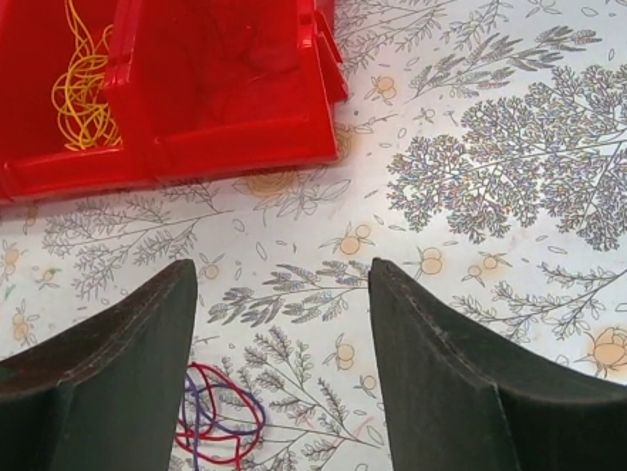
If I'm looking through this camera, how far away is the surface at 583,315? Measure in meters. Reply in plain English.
The distance from the camera to the surface at 583,315 is 0.275 m.
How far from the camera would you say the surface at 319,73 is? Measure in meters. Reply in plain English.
Looking through the camera, the surface at 319,73 is about 0.289 m away.
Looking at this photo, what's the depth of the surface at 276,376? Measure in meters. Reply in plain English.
The surface at 276,376 appears at a camera distance of 0.314 m.
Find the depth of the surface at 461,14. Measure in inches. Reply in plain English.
The surface at 461,14 lies at roughly 13.7 in from the camera.
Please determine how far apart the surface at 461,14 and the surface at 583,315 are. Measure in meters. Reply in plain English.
In the real scene, the surface at 461,14 and the surface at 583,315 are separated by 0.194 m, point to point.
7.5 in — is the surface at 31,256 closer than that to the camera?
No
